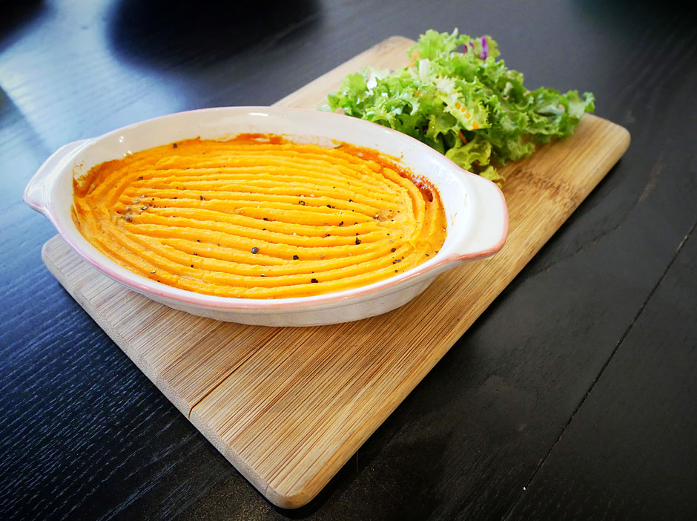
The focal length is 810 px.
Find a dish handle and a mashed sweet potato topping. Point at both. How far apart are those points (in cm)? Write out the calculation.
Dish handle: at (486, 221), depth: about 36.0 cm
Mashed sweet potato topping: at (259, 217), depth: about 41.3 cm
Difference in the image plane: about 10.7 cm
Depth difference = 41.3 - 36.0 = 5.3 cm
Straight-line distance = sqrt(difference in the image plane^2 + depth difference^2) = sqrt(10.7^2 + 5.3^2) = 11.9 cm
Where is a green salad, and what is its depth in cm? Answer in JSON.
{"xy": [462, 102], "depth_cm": 45.9}
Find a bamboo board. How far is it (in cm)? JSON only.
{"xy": [331, 366], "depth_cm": 37.0}
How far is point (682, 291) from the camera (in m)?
0.416
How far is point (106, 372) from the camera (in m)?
0.385
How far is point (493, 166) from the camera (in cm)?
47.4
